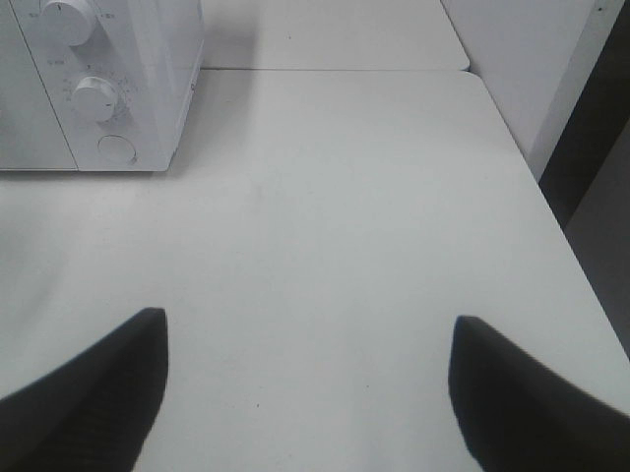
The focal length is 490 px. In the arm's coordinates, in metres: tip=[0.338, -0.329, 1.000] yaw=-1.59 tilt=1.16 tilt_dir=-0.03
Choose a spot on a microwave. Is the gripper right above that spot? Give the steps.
Microwave: pixel (99, 80)
Going straight down, the gripper lands: below the picture
Error right in the picture ~ -0.184 m
Error up in the picture ~ 0.341 m
Picture right, in the arm's axes = (cos(yaw), sin(yaw)) = (cos(-1.59), sin(-1.59)) = (-0.019, -1.000)
Picture up, in the arm's axes = (-sin(yaw), cos(yaw)) = (1.000, -0.019)
Move = error right * picture right + error up * picture up = -0.184 * (-0.019, -1.000) + 0.341 * (1.000, -0.019) = (0.344, 0.178) m
New position = tip + move = (0.338, -0.329) + (0.344, 0.178) = (0.682, -0.151) m
Length of the move = sqrt(0.344**2 + 0.178**2) = 0.387 m
Lined up (within 0.02 m)? 0.387 >= 0.02, so no
